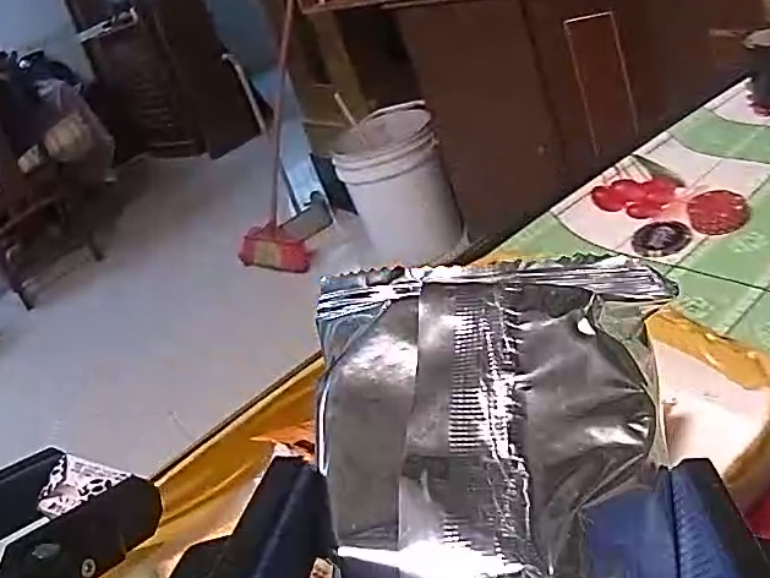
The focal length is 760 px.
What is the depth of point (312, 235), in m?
2.47
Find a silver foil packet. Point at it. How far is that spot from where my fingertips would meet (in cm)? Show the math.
Where the fingertips would meet: pixel (494, 486), depth ≈ 12.9 cm
Silver foil packet: pixel (484, 404), depth ≈ 11.9 cm
Ahead = object depth - fingertip depth = 11.9 - 12.9 = -1.0 cm
Right of the fingertips ≈ -0.2 cm
Down from the fingertips ≈ -1.6 cm
Distance = √(ahead² + right² + down²) = √((-1.0)² + (-0.2)² + (-1.6)²) = 1.9 cm
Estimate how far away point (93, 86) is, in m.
4.15
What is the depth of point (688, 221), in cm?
46.3
